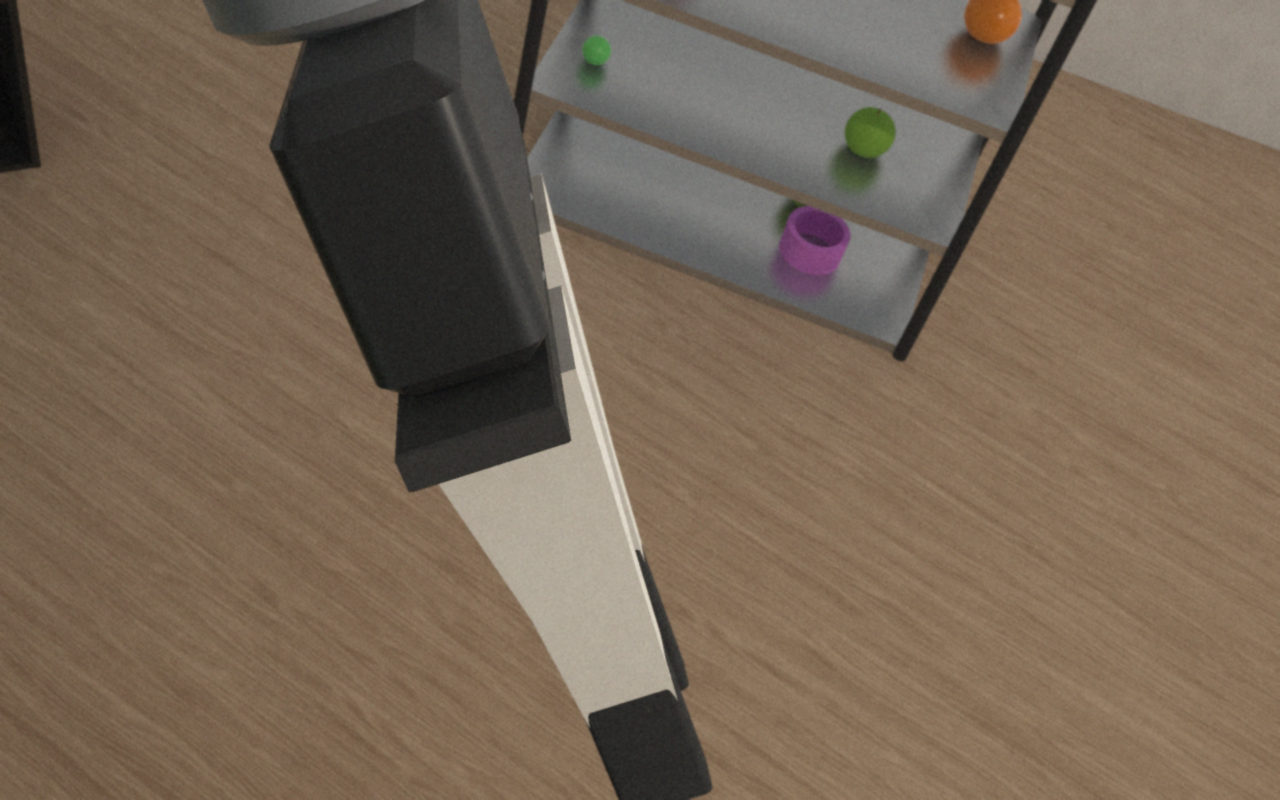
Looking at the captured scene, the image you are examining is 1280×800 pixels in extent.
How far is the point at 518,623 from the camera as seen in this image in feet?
5.45

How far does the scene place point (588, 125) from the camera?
7.288ft

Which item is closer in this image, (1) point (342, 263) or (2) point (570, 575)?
(1) point (342, 263)

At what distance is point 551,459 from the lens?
216mm

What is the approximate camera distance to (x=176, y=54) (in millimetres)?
2155

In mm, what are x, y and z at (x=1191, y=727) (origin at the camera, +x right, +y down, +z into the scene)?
(678, 403, 1764)

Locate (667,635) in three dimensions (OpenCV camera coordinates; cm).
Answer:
(0.6, 4.8, 29.2)

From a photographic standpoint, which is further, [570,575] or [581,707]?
[581,707]

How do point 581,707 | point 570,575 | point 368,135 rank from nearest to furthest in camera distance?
point 368,135
point 570,575
point 581,707

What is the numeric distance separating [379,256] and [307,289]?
5.867 feet

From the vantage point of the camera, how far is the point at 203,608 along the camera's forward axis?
1.59 meters

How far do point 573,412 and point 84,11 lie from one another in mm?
2213

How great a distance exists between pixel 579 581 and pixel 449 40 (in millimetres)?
93

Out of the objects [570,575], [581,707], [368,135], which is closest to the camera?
[368,135]

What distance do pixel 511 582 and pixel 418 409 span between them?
0.05 m

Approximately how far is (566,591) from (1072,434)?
75.04 inches

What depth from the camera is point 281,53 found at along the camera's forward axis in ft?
7.24

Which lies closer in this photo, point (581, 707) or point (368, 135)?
point (368, 135)

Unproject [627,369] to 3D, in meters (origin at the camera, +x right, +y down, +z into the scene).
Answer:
(-0.017, -0.041, 1.944)

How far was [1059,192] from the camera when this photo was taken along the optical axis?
7.841 feet

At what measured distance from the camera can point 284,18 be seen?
7.63 inches

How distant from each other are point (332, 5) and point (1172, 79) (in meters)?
2.63

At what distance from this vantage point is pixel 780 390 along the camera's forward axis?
1977 millimetres
